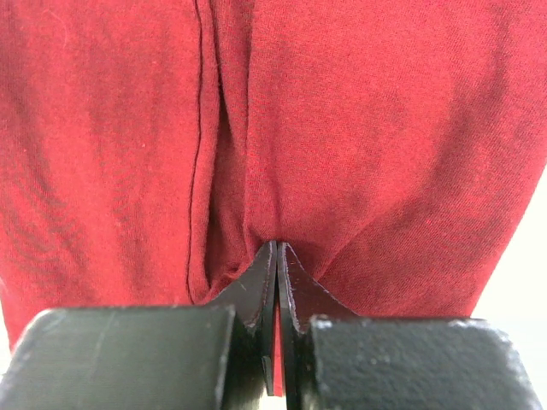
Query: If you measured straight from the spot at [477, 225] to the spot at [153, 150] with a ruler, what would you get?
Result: approximately 12.9 cm
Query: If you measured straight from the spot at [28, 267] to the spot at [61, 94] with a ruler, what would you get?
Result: approximately 8.2 cm
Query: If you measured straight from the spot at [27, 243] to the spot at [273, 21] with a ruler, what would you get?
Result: approximately 14.4 cm
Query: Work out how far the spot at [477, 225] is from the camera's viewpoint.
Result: approximately 12.6 cm
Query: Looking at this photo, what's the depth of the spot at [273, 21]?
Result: approximately 11.3 cm
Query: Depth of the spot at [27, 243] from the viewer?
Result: approximately 15.2 cm
